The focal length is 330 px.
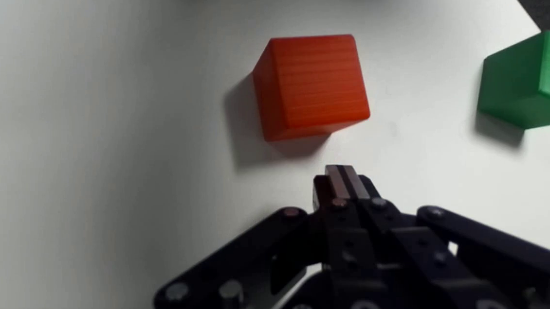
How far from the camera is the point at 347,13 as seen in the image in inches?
9.60

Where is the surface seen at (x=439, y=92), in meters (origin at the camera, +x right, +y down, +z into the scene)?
(0.126, -0.048, 0.255)

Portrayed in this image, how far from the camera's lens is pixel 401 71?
0.248 m

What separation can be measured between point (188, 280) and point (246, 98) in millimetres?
144

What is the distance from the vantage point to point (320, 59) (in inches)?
7.08

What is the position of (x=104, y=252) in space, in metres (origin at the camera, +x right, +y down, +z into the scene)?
(-0.094, 0.054, 0.184)

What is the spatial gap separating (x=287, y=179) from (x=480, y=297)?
0.483 feet

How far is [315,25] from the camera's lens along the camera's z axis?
0.236m

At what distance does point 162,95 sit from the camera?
20.3 centimetres

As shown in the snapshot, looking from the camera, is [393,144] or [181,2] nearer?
[181,2]

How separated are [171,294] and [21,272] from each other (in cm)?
14.0

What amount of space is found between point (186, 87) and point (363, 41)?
13.3 centimetres

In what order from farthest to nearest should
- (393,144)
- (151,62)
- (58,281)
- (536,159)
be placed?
(536,159)
(393,144)
(151,62)
(58,281)

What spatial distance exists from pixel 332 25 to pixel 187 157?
0.140 meters

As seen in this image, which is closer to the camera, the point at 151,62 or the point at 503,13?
the point at 151,62

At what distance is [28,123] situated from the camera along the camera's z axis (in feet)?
0.600

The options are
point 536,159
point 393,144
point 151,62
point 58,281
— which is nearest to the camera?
point 58,281

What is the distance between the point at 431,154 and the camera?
245 millimetres

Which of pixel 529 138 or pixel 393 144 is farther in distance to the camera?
pixel 529 138

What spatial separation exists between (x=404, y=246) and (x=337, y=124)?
0.101m

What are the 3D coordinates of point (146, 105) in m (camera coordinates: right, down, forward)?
(-0.077, -0.030, 0.200)

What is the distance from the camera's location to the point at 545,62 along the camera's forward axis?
0.717 feet

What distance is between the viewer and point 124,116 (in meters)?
0.196
